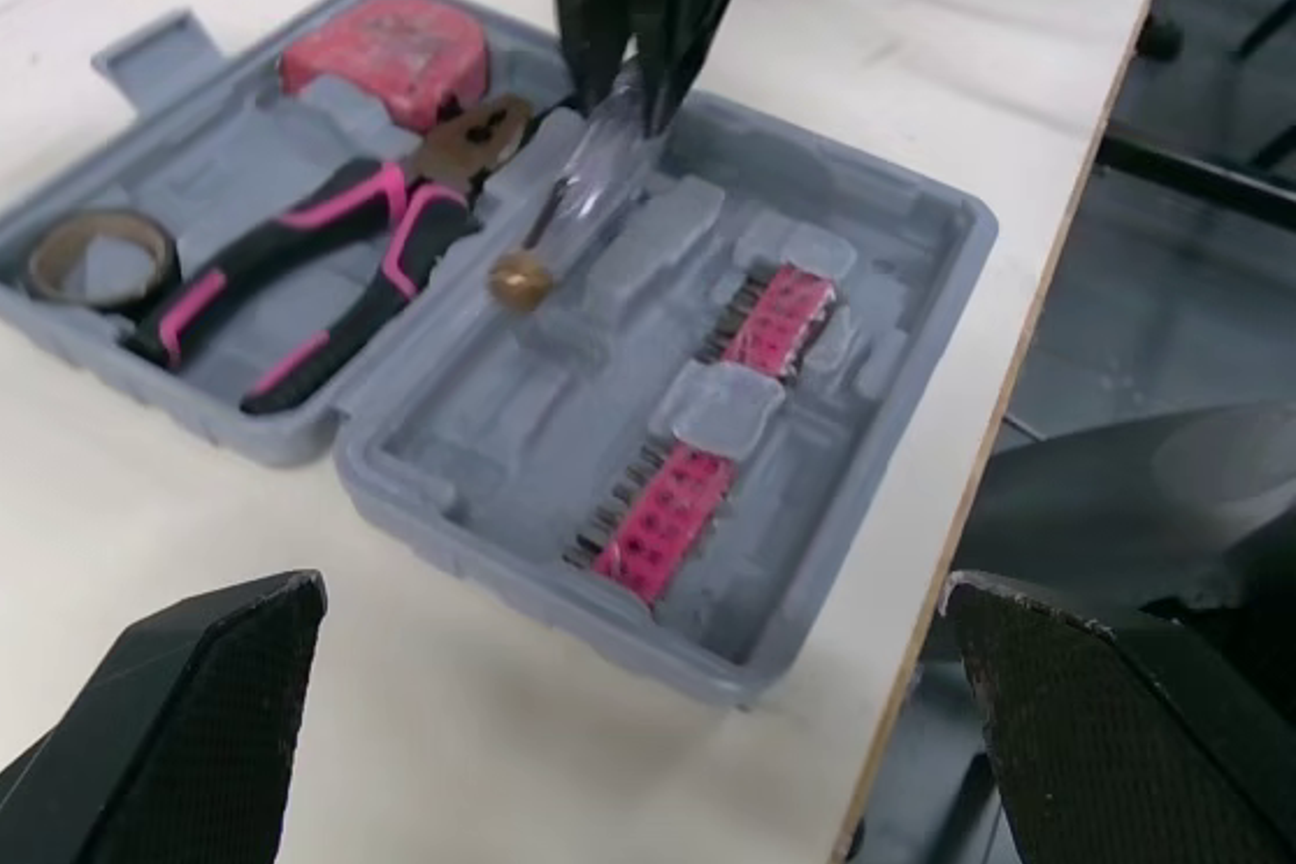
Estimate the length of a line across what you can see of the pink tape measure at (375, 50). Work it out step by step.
Real size ≈ 6.5 cm
Edge pixels: (308, 30), (486, 84)
Apparent size = √((486 - 308)² + (84 - 30)²) = 186 px
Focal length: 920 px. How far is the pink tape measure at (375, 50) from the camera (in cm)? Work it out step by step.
Depth = focal length · real size / apparent size = 920 · 6.5 / 186 = 32.2 cm
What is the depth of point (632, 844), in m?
0.193
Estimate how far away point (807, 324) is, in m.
0.259
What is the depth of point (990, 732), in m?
0.094
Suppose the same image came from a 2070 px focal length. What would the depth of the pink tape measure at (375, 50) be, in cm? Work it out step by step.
Depth = focal length · real size / apparent size = 2070 · 6.5 / 186 = 72.3 cm
